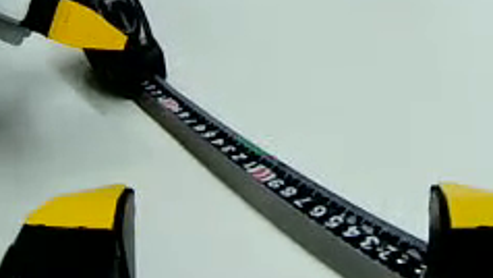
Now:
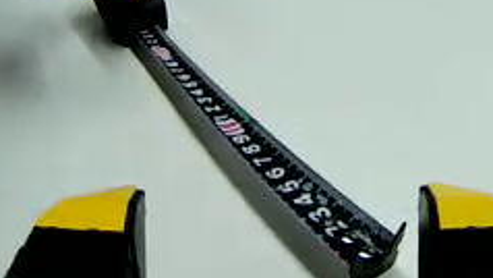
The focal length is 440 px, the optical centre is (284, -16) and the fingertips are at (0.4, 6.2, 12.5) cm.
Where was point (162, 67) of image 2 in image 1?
[174, 118]
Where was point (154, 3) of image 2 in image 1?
[151, 54]
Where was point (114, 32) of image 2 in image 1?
[112, 84]
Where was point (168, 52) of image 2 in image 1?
[176, 103]
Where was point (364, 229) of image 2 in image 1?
[413, 248]
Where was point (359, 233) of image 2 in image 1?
[410, 252]
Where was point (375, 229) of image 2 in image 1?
[420, 246]
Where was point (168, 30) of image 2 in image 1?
[168, 79]
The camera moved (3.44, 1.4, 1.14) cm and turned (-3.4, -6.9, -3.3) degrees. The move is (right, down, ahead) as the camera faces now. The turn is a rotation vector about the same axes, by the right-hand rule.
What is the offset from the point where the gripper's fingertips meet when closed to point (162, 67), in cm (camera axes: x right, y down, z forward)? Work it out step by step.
Same point in image 1: (174, 118)
Lens distortion: small
Corrected for the turn = (174, 118) rotated by (3.4, 6.9, 3.3) degrees = (224, 82)
Shift in x = 224 - 162 = 62 px
Pixels from centre = 224 - 284 = -60 px
Depth = (focal length * move right - pixels from centre * move ahead) / shift = (440 * 3.44 - (-60) * 1.14) / 62 = (1513.6 - (-68.4)) / 62 = 1582 / 62 = 25.5 cm
Right of the camera: about -7.4 cm
Down from the camera: about 5.0 cm
Offset = (right, down, depth) - fingertips = (-7.4, 5.0, 25.5) - (0.4, 6.2, 12.5) = (-7.8, -1.2, 13.0) cm
Would the fingertips close on that exact spot? no
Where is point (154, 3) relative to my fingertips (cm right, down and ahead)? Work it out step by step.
Same point in image 1: (151, 54)
Lens distortion: small
Corrected for the turn = (151, 54) rotated by (3.4, 6.9, 3.3) degrees = (205, 20)
Shift in x = 205 - 154 = 51 px
Pixels from centre = 205 - 284 = -79 px
Depth = (focal length * move right - pixels from centre * move ahead) / shift = (440 * 3.44 - (-79) * 1.14) / 51 = (1513.6 - (-90.06)) / 51 = 1603.66 / 51 = 31.4 cm
Right of the camera: about -9.6 cm
Down from the camera: about 1.4 cm
Offset = (right, down, depth) - fingertips = (-9.6, 1.4, 31.4) - (0.4, 6.2, 12.5) = (-10.0, -4.8, 18.9) cm
Would the fingertips close on that exact spot? no
